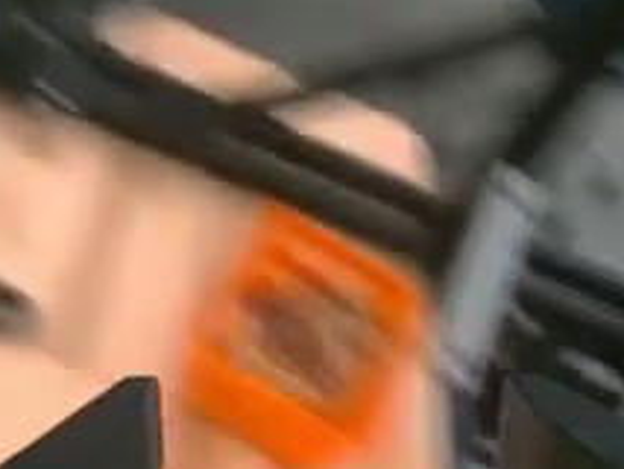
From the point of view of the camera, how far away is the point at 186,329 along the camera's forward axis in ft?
1.916

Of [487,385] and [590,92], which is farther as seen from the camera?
[487,385]

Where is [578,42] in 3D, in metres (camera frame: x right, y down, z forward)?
(0.168, -0.122, 0.615)

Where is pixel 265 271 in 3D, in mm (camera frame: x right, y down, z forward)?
(-31, 23, 595)

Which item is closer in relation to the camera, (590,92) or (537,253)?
(590,92)

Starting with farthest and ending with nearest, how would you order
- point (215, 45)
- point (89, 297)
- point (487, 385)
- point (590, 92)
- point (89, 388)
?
point (215, 45) → point (487, 385) → point (590, 92) → point (89, 297) → point (89, 388)

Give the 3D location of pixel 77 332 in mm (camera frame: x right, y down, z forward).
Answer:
(-137, 57, 543)

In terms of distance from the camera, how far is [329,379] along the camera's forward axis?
555 mm

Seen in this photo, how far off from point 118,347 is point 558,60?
1.098 ft

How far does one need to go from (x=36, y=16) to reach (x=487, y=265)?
1.173 ft

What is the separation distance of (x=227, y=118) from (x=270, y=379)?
0.231m

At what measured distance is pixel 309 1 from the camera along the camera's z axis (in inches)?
115.85

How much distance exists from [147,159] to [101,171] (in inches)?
1.74

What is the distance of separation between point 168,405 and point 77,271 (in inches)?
4.16

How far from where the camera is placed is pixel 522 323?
779 millimetres

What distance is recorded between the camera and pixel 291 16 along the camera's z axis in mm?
2819

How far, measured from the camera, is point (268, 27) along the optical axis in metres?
2.697

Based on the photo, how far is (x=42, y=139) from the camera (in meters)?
0.647

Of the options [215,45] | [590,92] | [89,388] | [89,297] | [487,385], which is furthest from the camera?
[215,45]

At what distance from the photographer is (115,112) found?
676mm

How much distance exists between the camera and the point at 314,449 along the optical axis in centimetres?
51.6

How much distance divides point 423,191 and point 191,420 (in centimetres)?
33.4

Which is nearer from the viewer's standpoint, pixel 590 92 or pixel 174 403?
pixel 174 403
